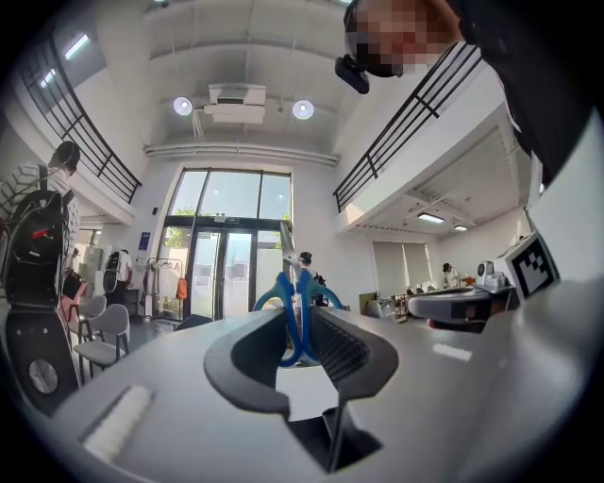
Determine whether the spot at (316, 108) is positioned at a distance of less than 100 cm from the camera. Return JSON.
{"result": false}
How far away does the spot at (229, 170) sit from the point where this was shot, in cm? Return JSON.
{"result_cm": 401.3}
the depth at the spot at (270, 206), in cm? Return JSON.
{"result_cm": 398.7}
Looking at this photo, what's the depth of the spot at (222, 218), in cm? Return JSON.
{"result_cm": 342.4}
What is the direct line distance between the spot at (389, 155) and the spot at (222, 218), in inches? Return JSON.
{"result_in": 163.5}
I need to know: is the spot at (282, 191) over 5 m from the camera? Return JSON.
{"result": false}
